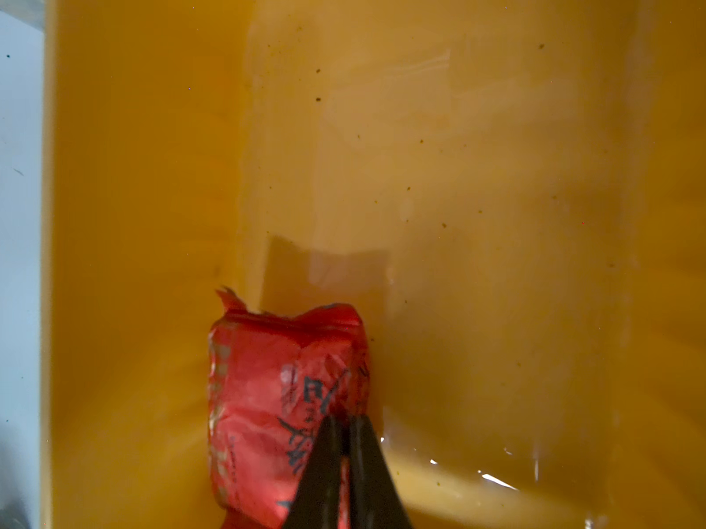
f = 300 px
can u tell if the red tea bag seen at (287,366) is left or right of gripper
Looks like left.
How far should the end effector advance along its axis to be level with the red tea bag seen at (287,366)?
Something like 7 mm.
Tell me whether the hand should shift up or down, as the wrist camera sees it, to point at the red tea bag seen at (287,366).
Up, as the camera sees it.
